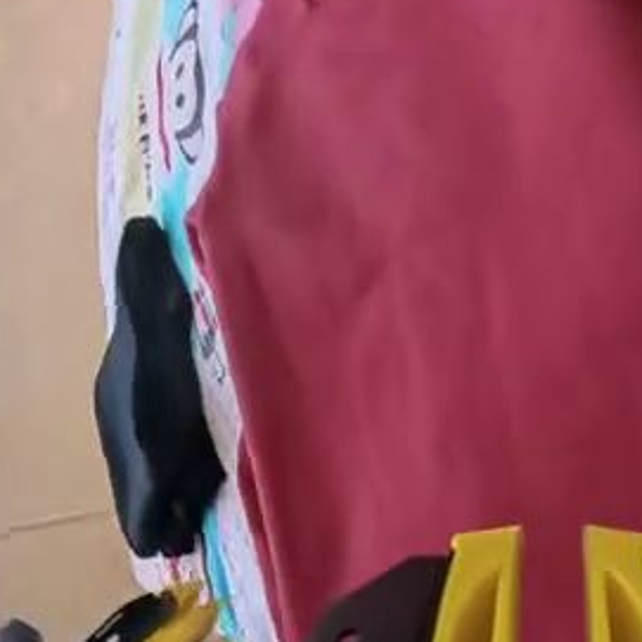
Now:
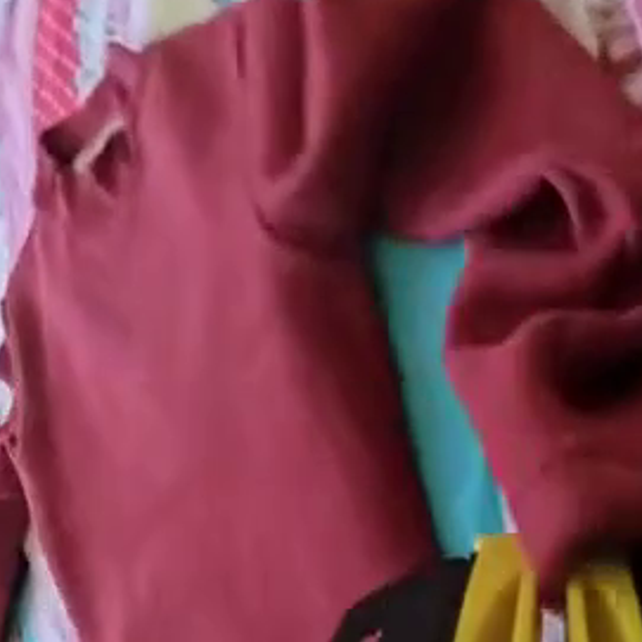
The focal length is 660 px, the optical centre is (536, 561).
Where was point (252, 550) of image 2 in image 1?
[551, 472]
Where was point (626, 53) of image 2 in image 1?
out of view
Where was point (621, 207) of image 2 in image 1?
out of view
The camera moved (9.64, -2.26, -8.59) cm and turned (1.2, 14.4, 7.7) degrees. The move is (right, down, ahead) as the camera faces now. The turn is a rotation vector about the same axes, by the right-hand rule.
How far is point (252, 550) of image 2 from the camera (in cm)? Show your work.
Match in image 1: (551, 472)
Lens distortion: too large to triangulate
Depth ≈ 36.6 cm
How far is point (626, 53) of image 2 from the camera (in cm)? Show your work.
Match in image 1: out of view, so can't triangulate
Depth ≈ 22.5 cm
